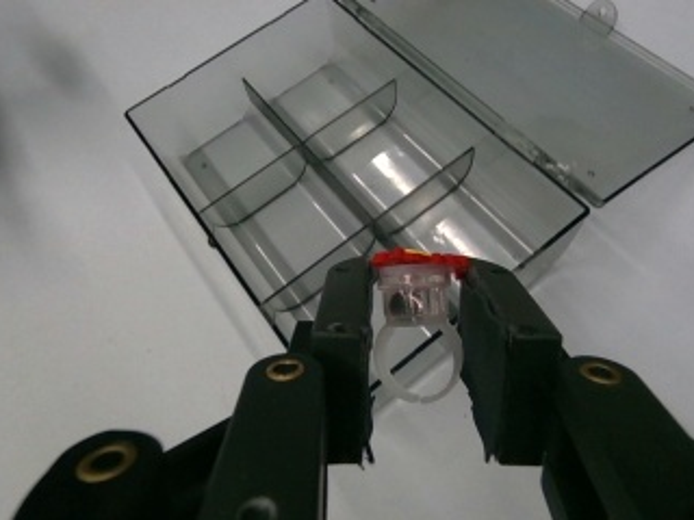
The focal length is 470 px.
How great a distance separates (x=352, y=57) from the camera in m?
0.280

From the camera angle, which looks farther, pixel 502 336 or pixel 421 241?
pixel 421 241

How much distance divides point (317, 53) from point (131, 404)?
21.3 cm

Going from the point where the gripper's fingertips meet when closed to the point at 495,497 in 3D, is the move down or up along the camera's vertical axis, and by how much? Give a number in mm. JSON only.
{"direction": "down", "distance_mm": 86}

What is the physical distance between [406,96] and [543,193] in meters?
0.092

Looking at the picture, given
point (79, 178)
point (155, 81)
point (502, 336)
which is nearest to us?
point (502, 336)

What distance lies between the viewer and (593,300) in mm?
205

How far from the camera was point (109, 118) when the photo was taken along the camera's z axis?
303mm

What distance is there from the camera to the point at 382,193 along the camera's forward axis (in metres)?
0.243

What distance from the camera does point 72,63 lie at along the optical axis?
331 millimetres

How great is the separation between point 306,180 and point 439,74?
0.333 ft

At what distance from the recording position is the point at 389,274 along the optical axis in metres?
0.096

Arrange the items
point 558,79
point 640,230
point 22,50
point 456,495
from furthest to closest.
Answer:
point 22,50
point 558,79
point 640,230
point 456,495

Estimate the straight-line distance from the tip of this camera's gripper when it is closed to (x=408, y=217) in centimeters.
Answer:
12.1

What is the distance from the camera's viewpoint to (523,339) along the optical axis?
0.067 meters

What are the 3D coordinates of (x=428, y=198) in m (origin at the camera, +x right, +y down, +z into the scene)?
(0.040, -0.030, 0.229)

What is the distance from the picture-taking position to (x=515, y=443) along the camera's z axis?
7.2cm

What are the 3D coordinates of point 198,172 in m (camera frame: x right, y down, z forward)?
(-0.084, -0.050, 0.271)

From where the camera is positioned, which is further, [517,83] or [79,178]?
[79,178]

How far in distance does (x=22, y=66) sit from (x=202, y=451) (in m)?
0.382

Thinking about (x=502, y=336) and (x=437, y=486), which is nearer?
(x=502, y=336)

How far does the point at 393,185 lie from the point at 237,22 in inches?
6.81

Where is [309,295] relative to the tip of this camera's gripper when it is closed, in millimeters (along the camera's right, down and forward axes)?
(-32, 11, 114)

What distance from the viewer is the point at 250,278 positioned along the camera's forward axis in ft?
0.782

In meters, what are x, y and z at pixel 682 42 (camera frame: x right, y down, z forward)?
(0.185, -0.120, 0.250)

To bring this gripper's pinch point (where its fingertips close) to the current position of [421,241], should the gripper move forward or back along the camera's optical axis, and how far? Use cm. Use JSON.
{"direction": "forward", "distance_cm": 11.7}

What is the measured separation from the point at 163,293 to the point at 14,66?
23.1 centimetres
